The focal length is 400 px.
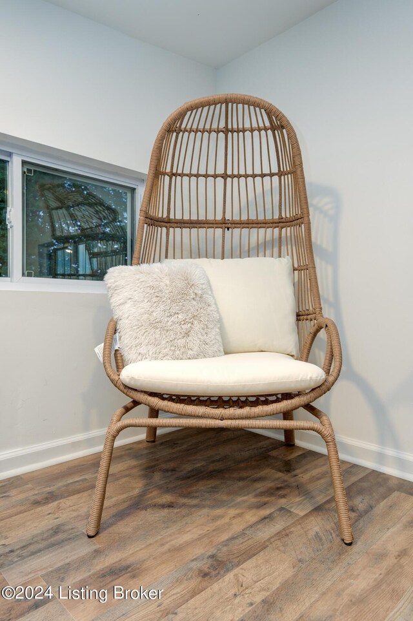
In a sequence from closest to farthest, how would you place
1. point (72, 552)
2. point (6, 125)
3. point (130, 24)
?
point (72, 552)
point (6, 125)
point (130, 24)

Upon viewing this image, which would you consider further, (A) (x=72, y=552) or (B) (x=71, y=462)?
(B) (x=71, y=462)

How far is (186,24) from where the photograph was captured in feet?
6.20

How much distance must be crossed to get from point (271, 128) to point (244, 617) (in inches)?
67.2

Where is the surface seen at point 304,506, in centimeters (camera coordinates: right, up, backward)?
(32, -64, -130)

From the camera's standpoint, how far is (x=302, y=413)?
75.6 inches

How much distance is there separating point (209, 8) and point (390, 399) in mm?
1864

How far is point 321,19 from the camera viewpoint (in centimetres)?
181

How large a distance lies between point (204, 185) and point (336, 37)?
85cm

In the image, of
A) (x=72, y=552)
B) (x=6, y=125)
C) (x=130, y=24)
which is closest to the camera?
(x=72, y=552)

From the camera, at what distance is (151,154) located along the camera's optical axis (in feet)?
5.48

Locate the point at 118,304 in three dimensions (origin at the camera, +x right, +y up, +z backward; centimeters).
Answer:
(-30, 2, -137)

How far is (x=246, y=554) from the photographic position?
3.45 feet

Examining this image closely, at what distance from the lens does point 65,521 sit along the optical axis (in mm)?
1211

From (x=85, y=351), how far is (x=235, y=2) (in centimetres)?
167

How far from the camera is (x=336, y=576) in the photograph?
0.97m

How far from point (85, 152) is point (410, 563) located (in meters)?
1.86

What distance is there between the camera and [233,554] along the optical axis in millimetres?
1053

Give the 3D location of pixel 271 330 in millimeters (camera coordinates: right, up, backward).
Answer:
(255, -79, -1574)

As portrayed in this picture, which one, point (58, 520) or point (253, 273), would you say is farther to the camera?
point (253, 273)

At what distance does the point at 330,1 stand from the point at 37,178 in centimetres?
150

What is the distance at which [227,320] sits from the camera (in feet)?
5.19
